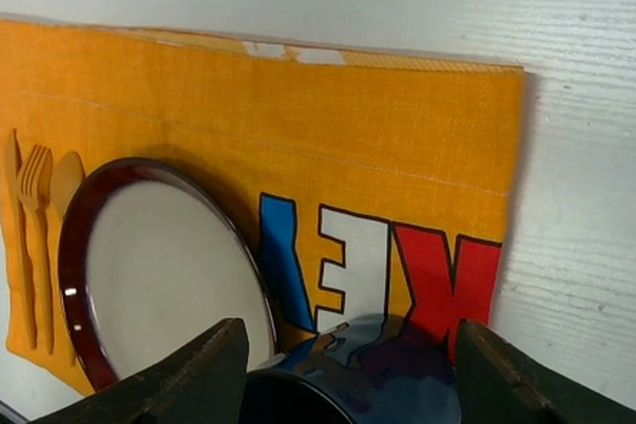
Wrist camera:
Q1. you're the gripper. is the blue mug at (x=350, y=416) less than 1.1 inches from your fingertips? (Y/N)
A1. N

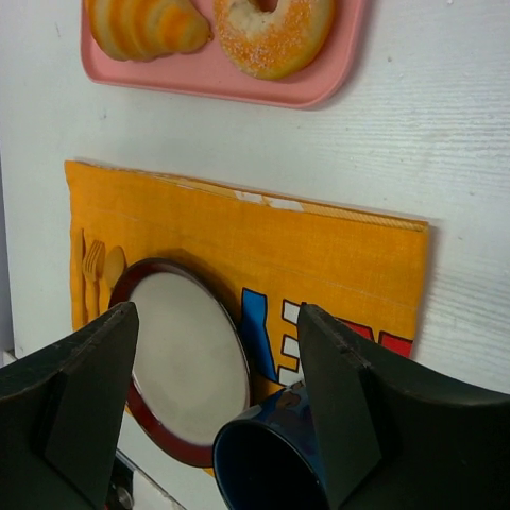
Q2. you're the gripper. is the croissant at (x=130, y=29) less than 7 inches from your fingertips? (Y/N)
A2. N

